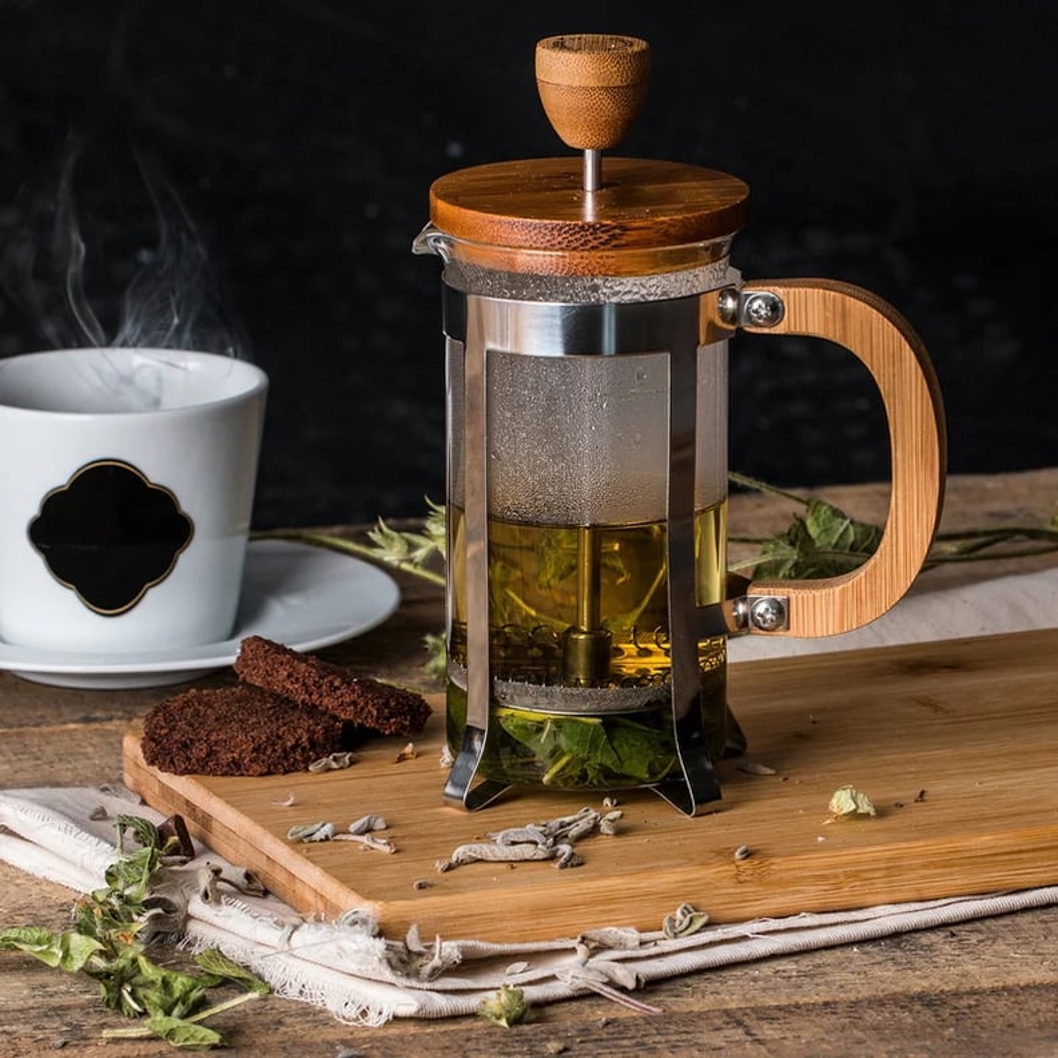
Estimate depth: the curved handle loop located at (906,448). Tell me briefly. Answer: Around 75.2 centimeters.
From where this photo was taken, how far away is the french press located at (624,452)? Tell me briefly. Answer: About 75.1 centimeters.
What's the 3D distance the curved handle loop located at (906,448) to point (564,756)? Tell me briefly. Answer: About 12.3 centimeters apart.
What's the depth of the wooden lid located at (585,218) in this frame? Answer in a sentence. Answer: It's roughly 72.4 centimeters from the lens.
